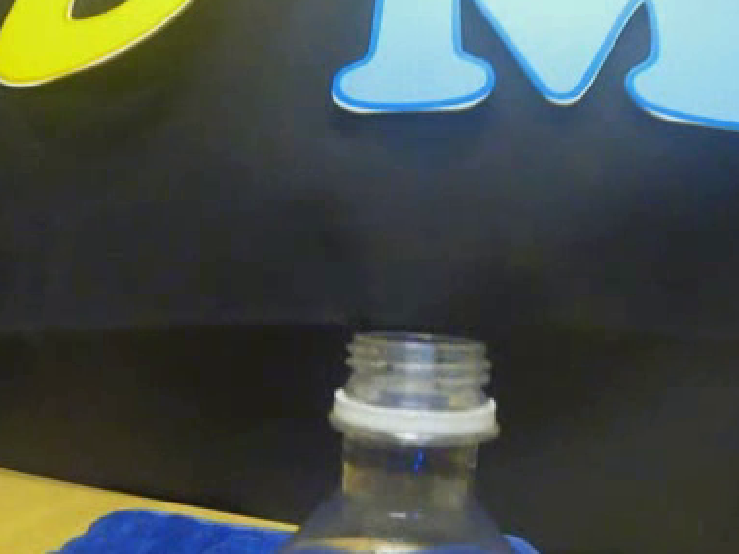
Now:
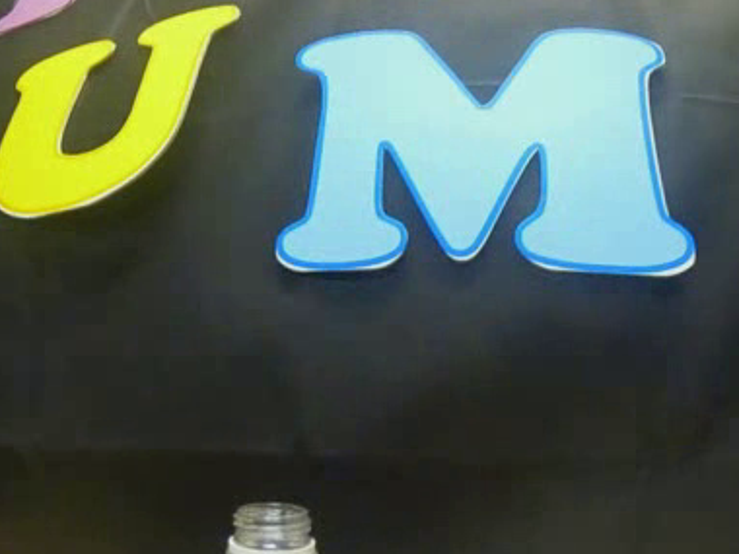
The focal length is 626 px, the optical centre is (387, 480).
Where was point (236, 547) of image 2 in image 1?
[349, 404]
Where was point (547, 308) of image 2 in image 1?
[662, 166]
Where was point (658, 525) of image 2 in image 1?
out of view
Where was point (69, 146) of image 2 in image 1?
[80, 12]
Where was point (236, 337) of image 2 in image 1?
[283, 192]
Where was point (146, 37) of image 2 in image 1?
out of view
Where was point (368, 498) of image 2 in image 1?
hidden
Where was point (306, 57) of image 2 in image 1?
out of view
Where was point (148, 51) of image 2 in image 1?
out of view
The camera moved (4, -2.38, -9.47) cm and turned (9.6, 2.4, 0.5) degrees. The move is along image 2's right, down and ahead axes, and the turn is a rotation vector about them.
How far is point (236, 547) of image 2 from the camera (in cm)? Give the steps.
Match in image 1: (349, 404)
Lens distortion: too large to triangulate
Depth by eye ~ 20.0 cm
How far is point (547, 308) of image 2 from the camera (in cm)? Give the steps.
Match in image 1: (662, 166)
Lens distortion: too large to triangulate
Depth by eye ~ 48.2 cm
